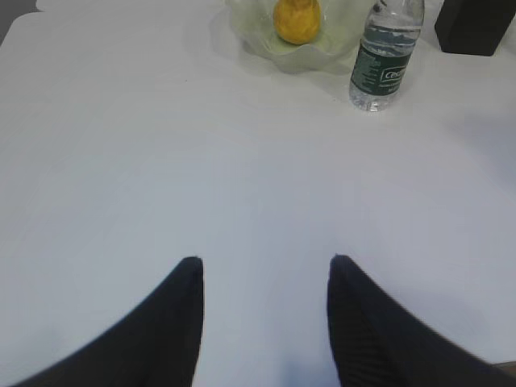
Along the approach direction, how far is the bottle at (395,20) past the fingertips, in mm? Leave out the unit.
342
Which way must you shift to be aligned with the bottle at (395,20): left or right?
right
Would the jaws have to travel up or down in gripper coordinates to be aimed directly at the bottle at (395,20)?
up
